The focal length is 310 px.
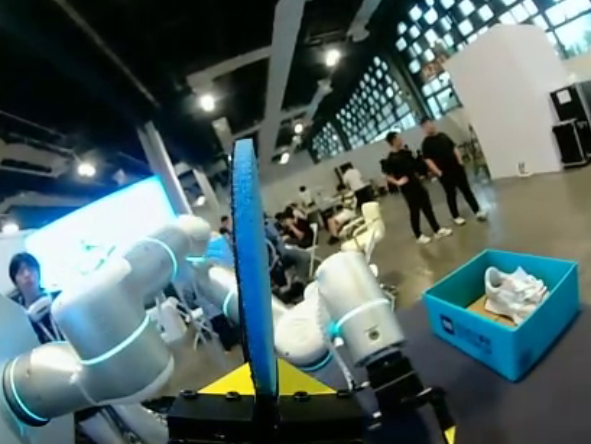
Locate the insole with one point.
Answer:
[253, 255]

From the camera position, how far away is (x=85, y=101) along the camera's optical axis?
13.308ft

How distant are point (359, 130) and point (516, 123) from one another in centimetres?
405.8

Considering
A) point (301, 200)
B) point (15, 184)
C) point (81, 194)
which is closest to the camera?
point (15, 184)

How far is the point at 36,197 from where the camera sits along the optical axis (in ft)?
14.557

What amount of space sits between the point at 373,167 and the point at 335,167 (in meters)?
0.930

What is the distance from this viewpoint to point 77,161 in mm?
5002

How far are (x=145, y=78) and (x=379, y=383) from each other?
574.4 centimetres

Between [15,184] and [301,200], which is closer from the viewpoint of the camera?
[15,184]

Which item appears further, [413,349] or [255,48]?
[255,48]

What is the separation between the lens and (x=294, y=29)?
4988 millimetres

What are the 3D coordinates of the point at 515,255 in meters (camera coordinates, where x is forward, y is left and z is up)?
(0.715, -0.644, -0.078)

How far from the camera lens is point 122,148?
5522 millimetres

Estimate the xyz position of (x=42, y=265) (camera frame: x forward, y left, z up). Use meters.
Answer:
(1.406, 1.576, -0.234)

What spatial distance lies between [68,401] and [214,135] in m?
7.012

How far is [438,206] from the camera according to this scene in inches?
204.93

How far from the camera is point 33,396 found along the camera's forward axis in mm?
267

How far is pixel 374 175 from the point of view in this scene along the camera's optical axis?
7.199 m
